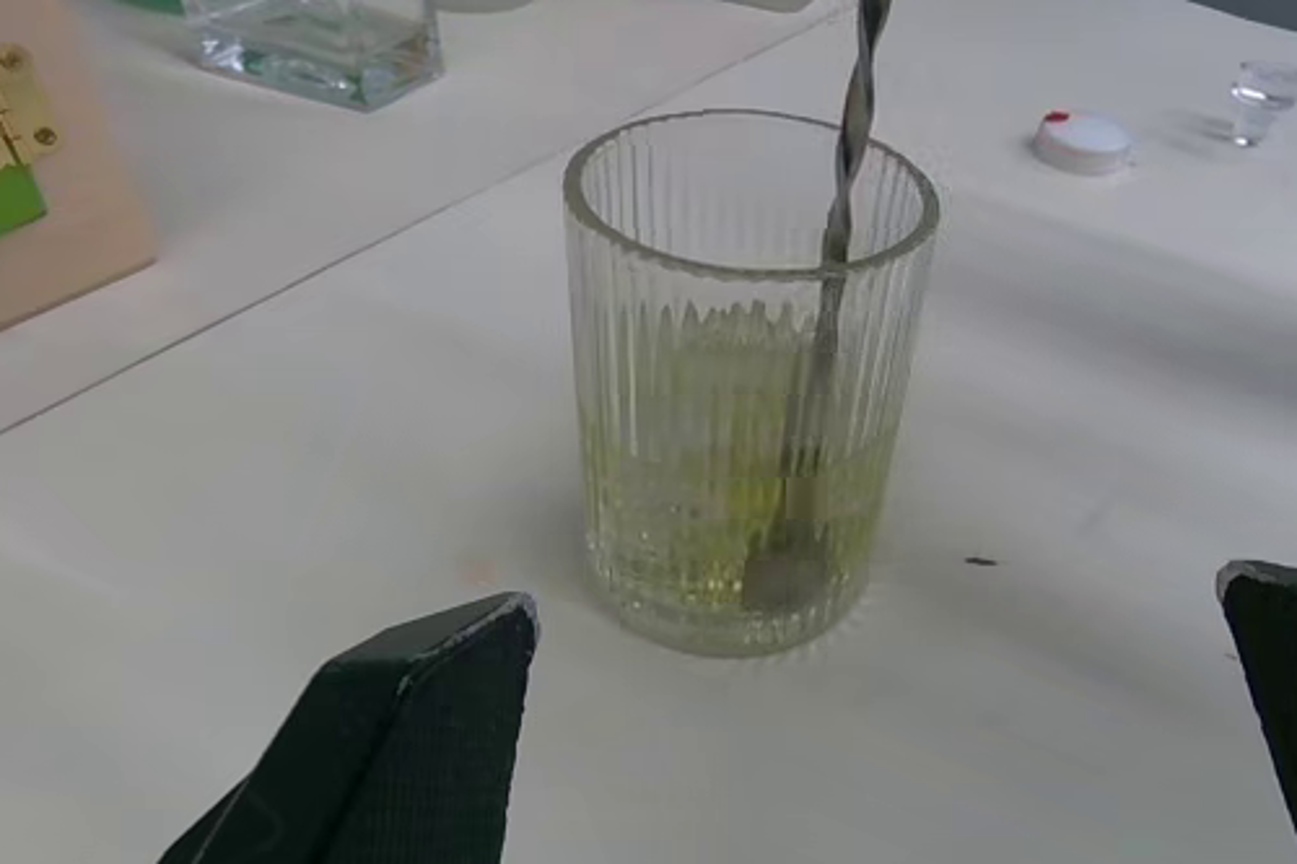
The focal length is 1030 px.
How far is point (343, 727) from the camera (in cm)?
6.9
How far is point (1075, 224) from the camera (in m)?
0.384
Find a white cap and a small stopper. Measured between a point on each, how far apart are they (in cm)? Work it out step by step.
White cap: at (1080, 141), depth ≈ 41.4 cm
Small stopper: at (1259, 94), depth ≈ 44.3 cm
Gap in the image plane ≈ 9.3 cm
Depth gap = 44.3 - 41.4 = 2.9 cm
Distance = √(gap in the image plane² + depth gap²) = √(9.3² + 2.9²) = 9.7 cm
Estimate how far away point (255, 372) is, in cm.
28.6
